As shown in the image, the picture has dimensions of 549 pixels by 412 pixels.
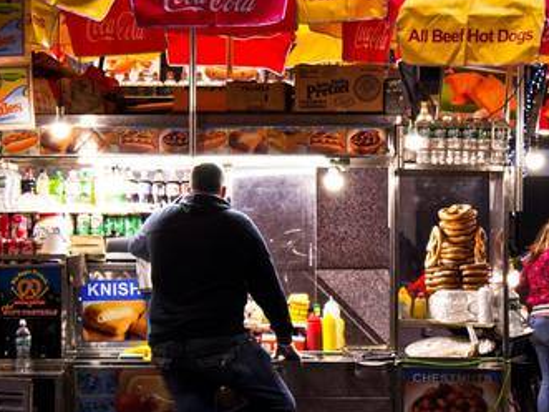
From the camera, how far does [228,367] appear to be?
26.2 ft

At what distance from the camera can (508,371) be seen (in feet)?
29.0

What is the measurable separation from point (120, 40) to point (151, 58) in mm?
932

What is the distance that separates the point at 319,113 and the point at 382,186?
4.39 m

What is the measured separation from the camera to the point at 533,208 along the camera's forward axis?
39.7m

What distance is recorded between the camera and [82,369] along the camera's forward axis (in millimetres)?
8623

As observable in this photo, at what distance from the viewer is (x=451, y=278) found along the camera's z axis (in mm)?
9051

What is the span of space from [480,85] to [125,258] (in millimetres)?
2347

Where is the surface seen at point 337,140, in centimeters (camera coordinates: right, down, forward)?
(36, -37, 897)

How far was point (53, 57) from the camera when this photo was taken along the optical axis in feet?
31.5

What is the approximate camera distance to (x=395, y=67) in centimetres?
909

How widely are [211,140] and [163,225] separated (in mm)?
985

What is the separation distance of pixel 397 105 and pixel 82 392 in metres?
2.38

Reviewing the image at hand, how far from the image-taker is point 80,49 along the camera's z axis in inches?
381

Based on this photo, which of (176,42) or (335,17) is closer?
(335,17)

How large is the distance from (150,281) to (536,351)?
15.6ft

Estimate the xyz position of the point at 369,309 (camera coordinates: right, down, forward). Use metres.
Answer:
(0.78, 0.86, 13.02)

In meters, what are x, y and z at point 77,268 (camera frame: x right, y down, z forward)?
(-1.12, 0.35, 8.92)

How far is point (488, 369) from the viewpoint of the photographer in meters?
8.78
